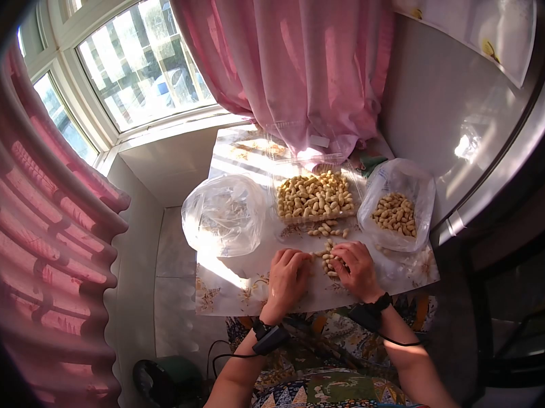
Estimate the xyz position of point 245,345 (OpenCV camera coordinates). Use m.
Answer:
(-0.057, 0.276, 0.335)

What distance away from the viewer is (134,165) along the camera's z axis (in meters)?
0.89

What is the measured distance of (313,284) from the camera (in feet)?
1.39

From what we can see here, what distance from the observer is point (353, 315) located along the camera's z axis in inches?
13.40

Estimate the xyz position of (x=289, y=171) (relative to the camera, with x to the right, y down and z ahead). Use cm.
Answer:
(4.7, -9.2, 59.0)

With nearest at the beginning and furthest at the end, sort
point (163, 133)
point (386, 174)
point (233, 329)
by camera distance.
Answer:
point (386, 174) < point (233, 329) < point (163, 133)

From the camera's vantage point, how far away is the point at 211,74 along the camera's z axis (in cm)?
57.1

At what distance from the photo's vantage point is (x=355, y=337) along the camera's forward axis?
471mm

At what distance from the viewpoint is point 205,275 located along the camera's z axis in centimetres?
46.0

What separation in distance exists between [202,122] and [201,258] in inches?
23.16

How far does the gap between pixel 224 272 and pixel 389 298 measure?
370 mm

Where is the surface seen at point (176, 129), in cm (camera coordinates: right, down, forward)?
(-41.1, -31.2, 77.9)

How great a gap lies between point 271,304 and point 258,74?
1.941ft

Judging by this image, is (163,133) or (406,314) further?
(163,133)

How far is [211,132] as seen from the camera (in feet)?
2.67

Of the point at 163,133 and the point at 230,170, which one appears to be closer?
the point at 230,170

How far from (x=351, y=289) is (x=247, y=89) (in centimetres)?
60.9

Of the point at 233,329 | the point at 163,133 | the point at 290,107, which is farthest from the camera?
the point at 163,133

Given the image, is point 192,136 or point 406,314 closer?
point 406,314

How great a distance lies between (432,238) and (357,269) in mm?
272

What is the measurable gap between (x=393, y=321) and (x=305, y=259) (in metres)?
0.23

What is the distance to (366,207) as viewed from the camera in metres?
0.41

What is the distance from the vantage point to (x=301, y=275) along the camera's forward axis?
0.41 metres
